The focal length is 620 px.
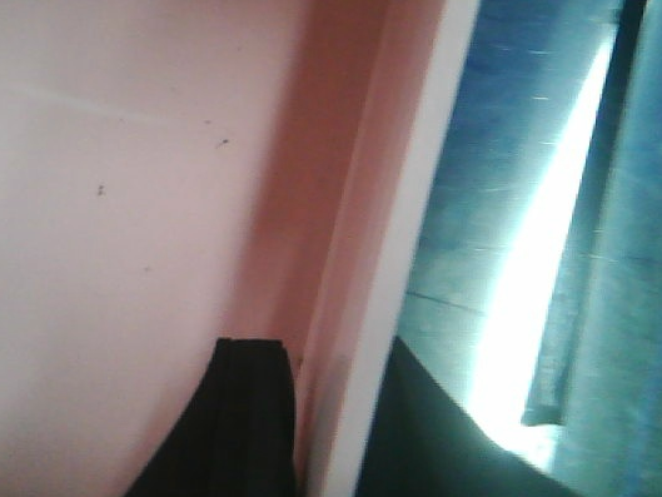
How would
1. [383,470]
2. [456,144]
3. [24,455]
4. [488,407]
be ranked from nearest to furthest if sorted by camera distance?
[383,470] < [24,455] < [488,407] < [456,144]

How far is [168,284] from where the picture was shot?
17.1 cm

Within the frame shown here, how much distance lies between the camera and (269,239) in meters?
0.172

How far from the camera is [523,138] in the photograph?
29.8 cm

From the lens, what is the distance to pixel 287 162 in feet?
0.565

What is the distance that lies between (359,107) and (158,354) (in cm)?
8.8

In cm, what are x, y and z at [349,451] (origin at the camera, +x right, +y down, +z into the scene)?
(0.2, 2.6, 8.1)

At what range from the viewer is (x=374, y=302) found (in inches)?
3.66

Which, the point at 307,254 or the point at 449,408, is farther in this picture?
the point at 307,254

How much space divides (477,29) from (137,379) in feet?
0.626

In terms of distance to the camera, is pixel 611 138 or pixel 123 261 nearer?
pixel 123 261

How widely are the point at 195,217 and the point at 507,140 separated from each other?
0.590ft

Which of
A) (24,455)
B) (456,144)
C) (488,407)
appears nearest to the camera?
(24,455)

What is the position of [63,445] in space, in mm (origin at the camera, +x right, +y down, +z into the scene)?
(-71, 52, 167)

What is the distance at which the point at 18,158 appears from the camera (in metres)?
0.167

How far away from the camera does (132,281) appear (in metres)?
0.170

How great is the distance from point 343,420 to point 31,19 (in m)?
0.145

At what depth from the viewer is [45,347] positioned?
168mm

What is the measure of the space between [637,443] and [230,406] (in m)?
0.240

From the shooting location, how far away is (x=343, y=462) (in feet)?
0.264

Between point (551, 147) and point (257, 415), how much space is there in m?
0.250

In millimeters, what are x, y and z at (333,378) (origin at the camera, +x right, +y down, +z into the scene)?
(0, 21, 104)

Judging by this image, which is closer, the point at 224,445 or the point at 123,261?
the point at 224,445
